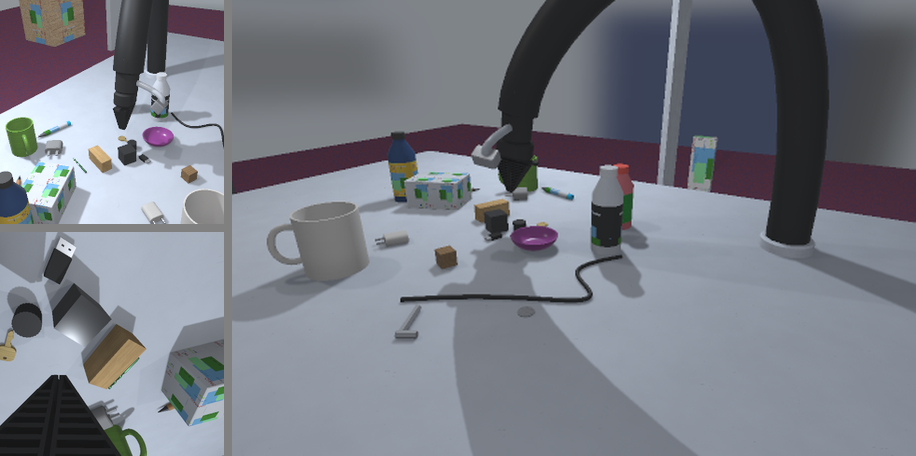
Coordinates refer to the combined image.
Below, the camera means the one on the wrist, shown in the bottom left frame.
Which of the cap seen at (27, 320) and the key seen at (6, 349) is the camera farther from? The key is the more distant one.
Which of the plug seen at (59, 261) and the spot at pixel (155, 246) is the camera farther from? The spot at pixel (155, 246) is the more distant one.
Which of the spot at pixel (201, 425) and the block seen at (79, 316) is the camera farther from? The spot at pixel (201, 425) is the more distant one.
Which of the spot at pixel (152, 281) and the spot at pixel (125, 419) is the camera farther from? The spot at pixel (125, 419) is the more distant one.
